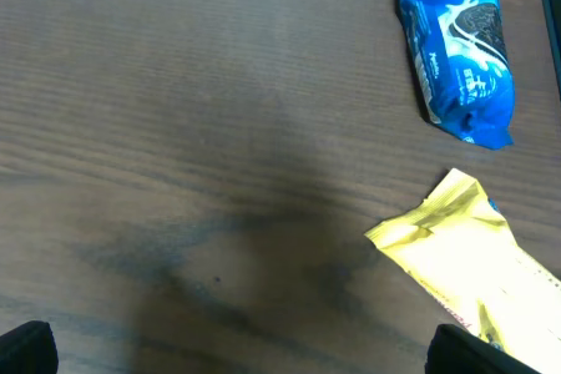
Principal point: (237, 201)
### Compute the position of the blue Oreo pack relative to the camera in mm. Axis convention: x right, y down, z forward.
(124, -116, 235)

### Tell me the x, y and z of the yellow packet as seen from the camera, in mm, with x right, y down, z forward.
(133, 53, 167)

